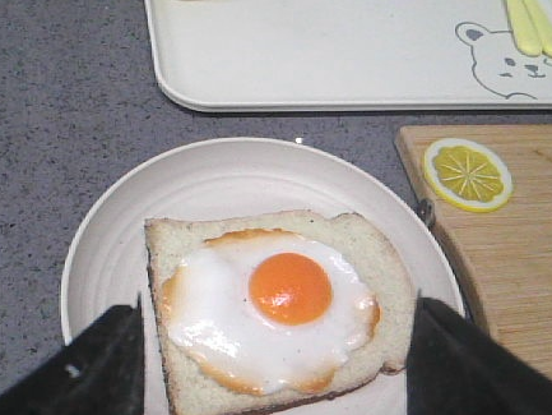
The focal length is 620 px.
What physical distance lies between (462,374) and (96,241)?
0.25 metres

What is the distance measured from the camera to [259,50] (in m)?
0.46

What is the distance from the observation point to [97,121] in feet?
1.27

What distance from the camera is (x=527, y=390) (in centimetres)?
8.2

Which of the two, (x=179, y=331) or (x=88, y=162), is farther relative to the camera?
(x=88, y=162)

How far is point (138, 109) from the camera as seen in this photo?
402 millimetres

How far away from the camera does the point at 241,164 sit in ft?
1.21

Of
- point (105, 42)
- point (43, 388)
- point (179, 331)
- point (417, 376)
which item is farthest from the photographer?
point (105, 42)

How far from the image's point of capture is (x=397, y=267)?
13.33 inches

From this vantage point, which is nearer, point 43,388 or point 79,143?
point 43,388

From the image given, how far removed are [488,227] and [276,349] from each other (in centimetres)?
16.1

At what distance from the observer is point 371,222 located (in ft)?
1.16

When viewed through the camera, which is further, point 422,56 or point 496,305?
point 422,56

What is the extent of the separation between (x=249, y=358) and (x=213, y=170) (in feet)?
0.40

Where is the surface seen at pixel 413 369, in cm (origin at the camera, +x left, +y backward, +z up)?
(-2.4, -11.0, -2.8)

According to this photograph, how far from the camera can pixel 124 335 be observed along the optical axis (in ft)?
0.33

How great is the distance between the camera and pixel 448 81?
1.575 ft

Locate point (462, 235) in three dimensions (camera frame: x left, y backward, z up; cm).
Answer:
(-10.9, -36.7, -1.6)

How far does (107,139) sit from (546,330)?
0.895 ft

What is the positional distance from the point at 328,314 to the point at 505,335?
0.10 m

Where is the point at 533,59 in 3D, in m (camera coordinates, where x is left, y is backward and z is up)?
(-0.214, -0.520, 0.123)

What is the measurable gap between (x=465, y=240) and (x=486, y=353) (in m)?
0.28

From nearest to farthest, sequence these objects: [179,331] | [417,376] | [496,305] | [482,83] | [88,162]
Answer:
[417,376] → [179,331] → [496,305] → [88,162] → [482,83]
